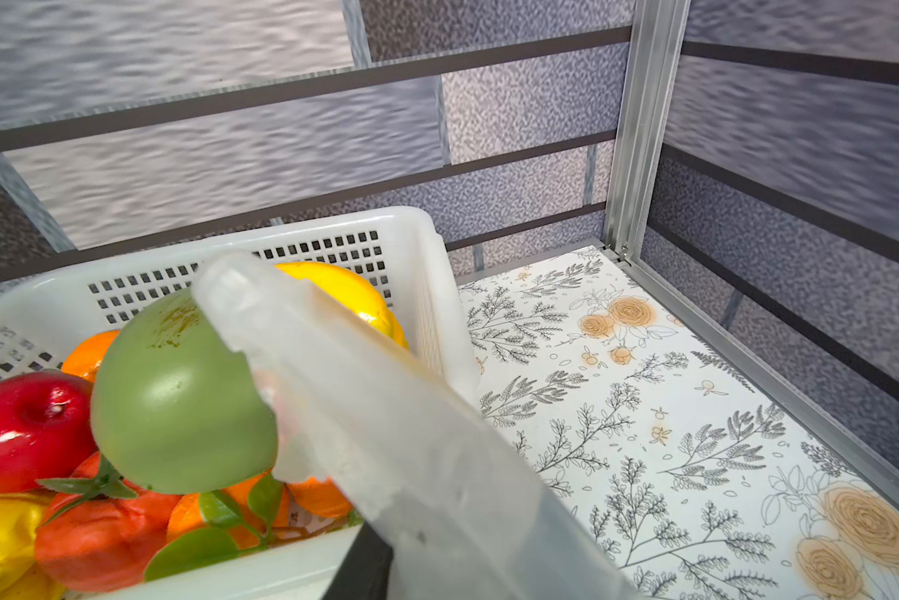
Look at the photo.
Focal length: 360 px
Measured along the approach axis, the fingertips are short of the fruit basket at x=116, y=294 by 22.1 centimetres.
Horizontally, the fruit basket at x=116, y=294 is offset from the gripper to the left.
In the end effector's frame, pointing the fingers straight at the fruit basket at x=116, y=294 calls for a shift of 30.6 centimetres to the left and 5.7 centimetres down.
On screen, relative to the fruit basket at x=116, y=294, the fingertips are lower.
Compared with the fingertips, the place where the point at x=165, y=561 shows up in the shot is lower.
